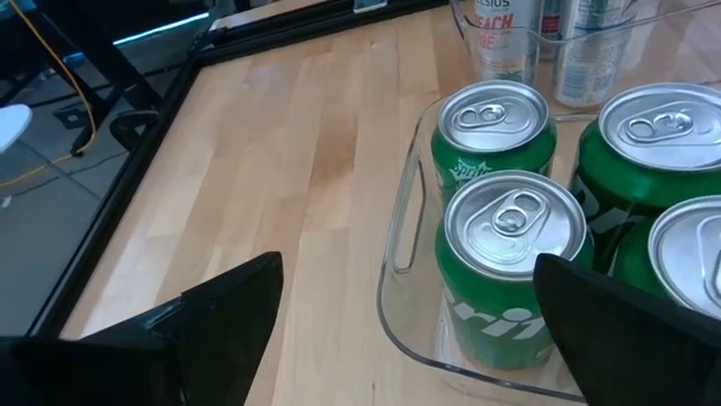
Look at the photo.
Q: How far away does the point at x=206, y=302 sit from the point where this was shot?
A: 7.2 centimeters
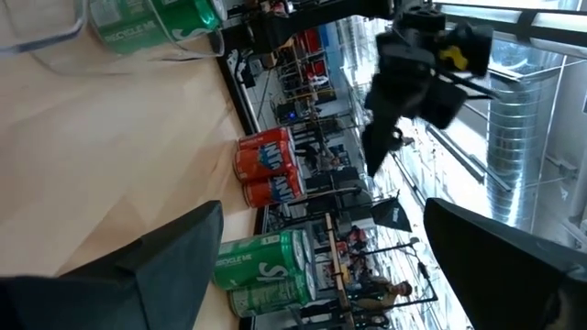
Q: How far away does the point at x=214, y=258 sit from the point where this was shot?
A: 9.8 centimeters
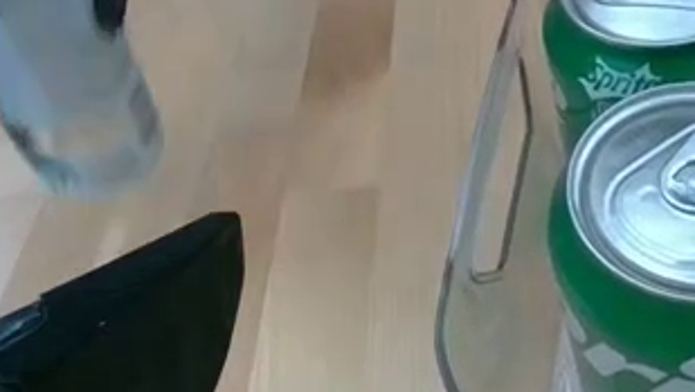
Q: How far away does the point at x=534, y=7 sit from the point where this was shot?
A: 36.2 centimeters
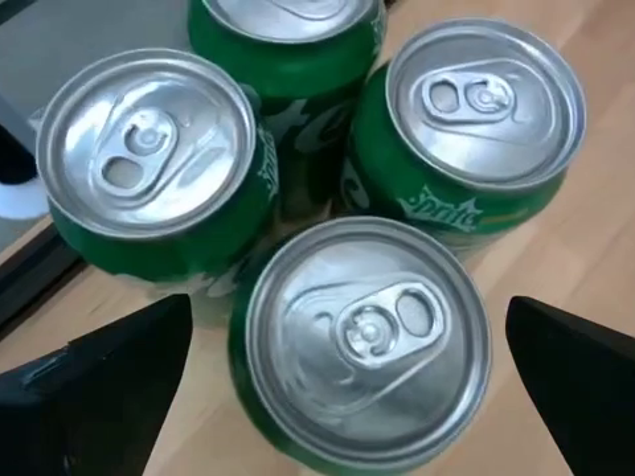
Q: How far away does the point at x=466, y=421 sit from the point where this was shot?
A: 9.1 centimeters
